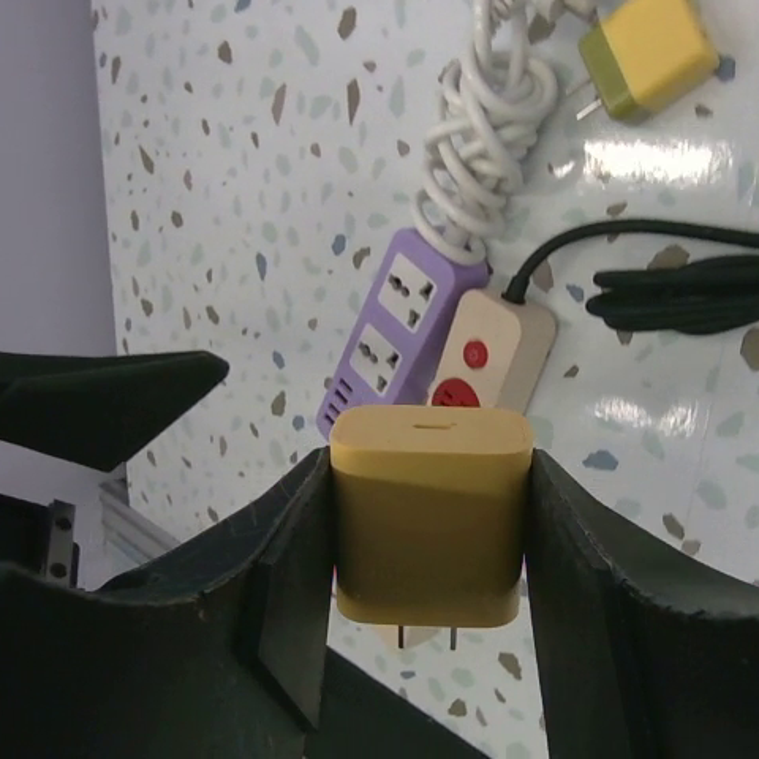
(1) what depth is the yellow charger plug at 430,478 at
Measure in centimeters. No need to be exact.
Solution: about 12 centimeters
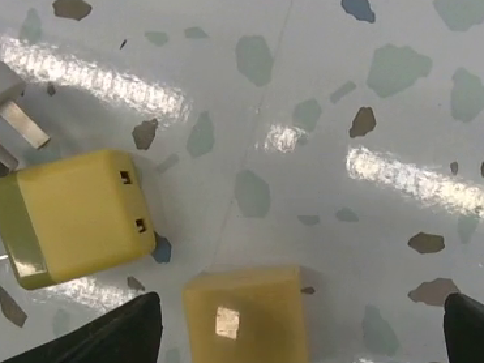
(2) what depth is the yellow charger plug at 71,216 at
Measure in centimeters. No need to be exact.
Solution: about 17 centimeters
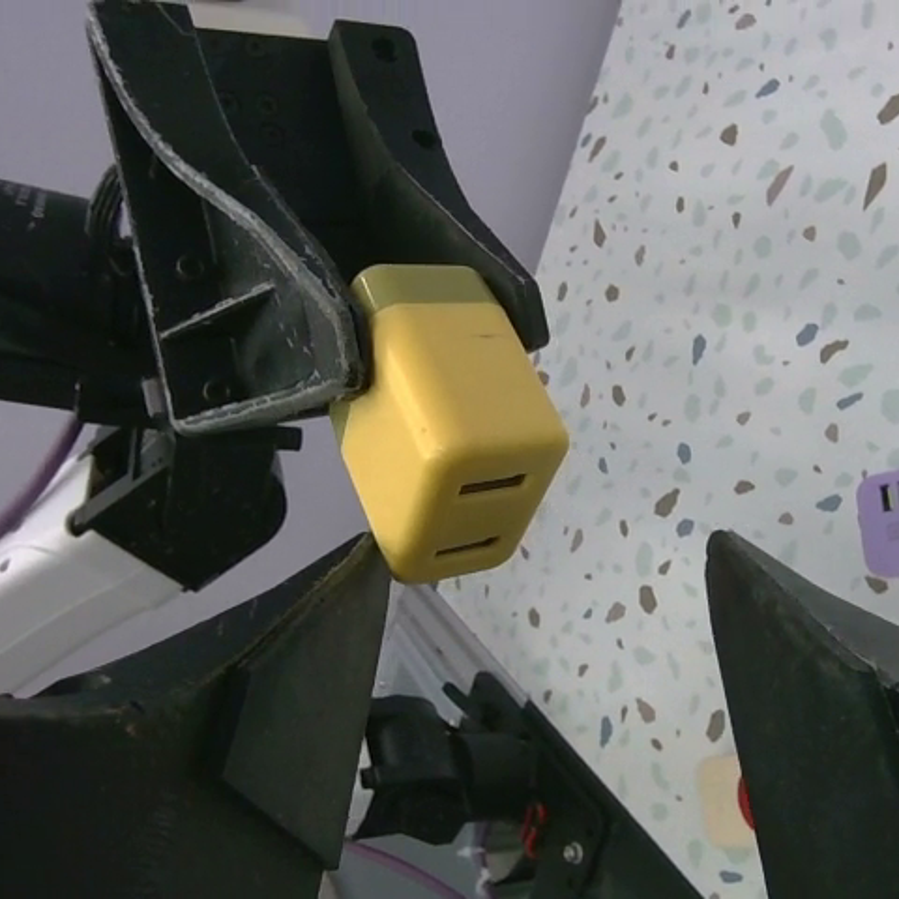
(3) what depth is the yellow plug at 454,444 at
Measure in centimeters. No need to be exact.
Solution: about 11 centimeters
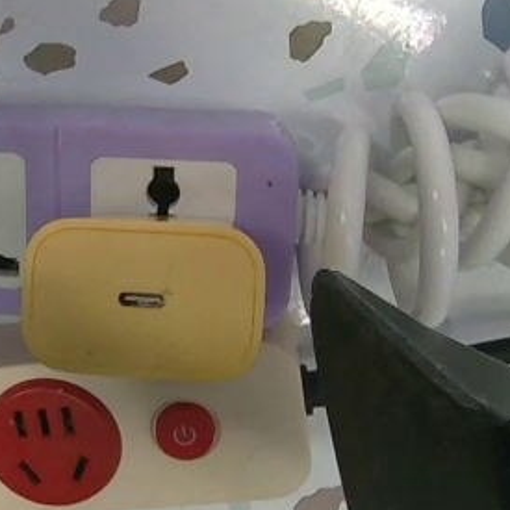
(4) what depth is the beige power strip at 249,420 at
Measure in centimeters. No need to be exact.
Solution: about 18 centimeters
